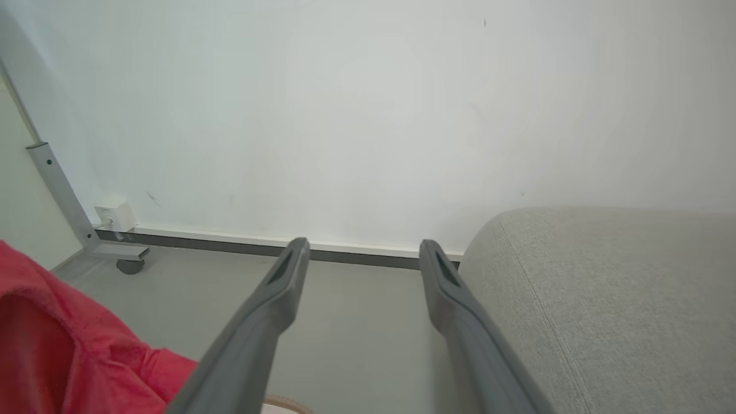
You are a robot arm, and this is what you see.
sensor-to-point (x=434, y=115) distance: 59.1 cm
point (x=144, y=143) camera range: 73.8 cm
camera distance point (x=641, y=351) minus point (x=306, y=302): -50.8 cm
